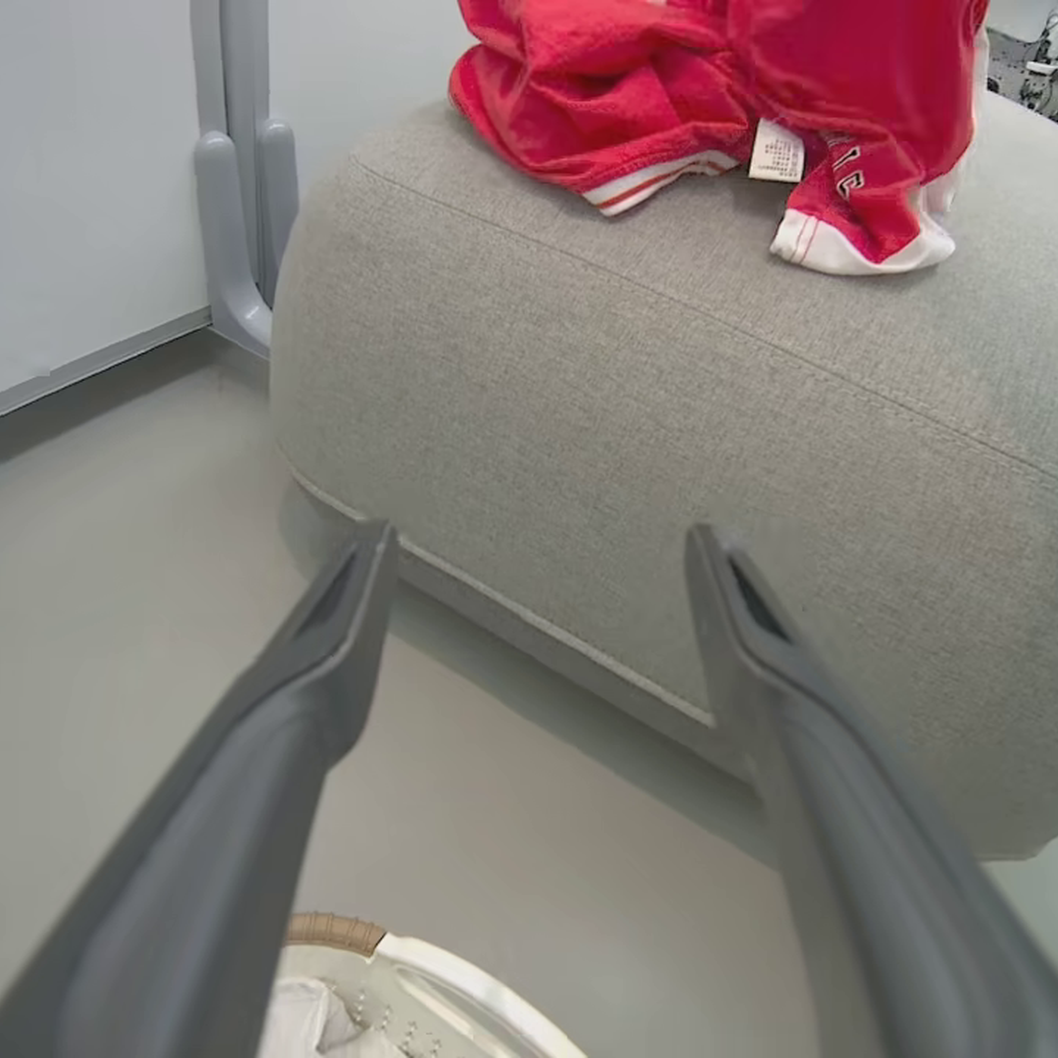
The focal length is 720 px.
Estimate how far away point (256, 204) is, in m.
0.668
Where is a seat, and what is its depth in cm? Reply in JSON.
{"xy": [756, 398], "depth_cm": 32.3}
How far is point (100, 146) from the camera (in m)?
0.518
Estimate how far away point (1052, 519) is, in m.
0.299
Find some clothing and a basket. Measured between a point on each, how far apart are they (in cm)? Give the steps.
Clothing: pixel (726, 90), depth ≈ 34.0 cm
Basket: pixel (338, 933), depth ≈ 26.8 cm
Offset across the image ≈ 40.0 cm
Depth offset = 34.0 - 26.8 = 7.2 cm
Straight-line distance = √(offset across the image² + depth offset²) = √(40.0² + 7.2²) = 40.6 cm
